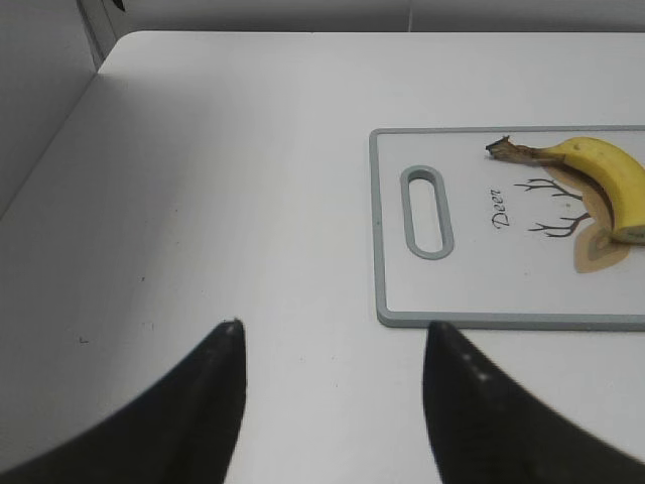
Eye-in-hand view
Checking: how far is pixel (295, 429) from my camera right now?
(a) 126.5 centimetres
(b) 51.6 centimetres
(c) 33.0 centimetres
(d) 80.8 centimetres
c
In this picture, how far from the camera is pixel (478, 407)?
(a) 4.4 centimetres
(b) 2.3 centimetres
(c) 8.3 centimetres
c
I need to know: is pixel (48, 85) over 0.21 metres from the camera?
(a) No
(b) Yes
b
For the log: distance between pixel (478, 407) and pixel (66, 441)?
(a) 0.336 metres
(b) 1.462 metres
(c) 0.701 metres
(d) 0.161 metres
a
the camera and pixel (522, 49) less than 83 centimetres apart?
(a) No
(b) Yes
b
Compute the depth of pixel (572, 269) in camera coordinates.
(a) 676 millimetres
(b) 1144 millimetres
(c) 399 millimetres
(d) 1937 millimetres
c
